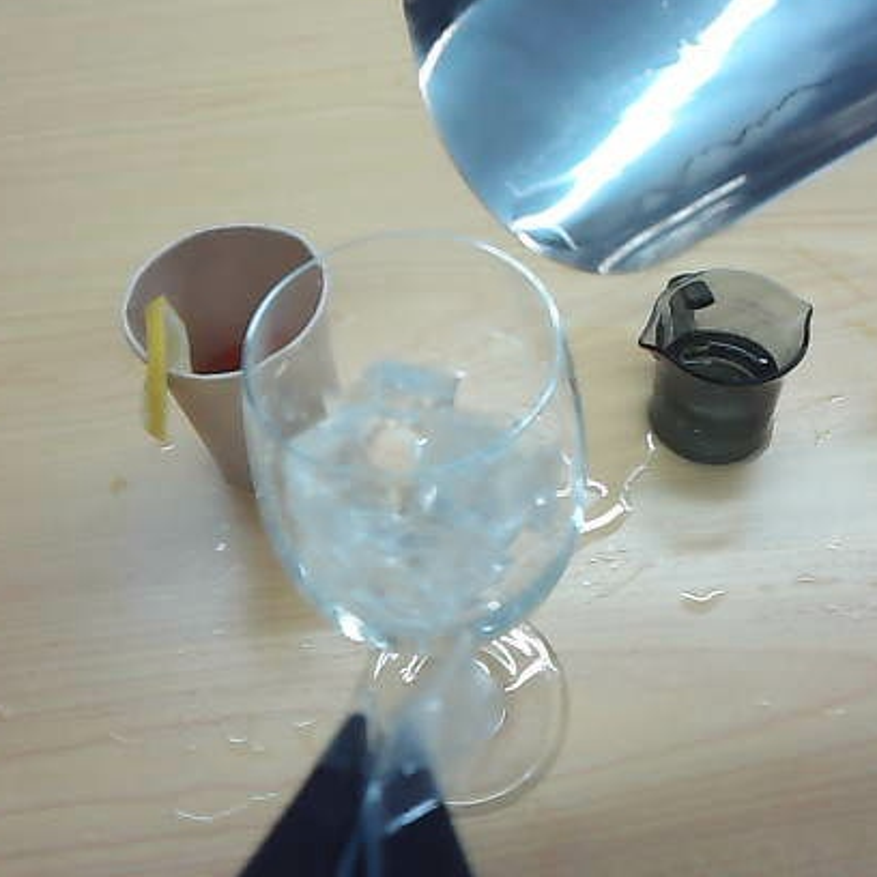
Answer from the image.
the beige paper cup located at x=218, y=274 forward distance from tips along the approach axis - 287 millimetres
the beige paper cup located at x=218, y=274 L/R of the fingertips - left
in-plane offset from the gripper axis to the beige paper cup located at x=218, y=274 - left: 93 millimetres; down: 75 millimetres
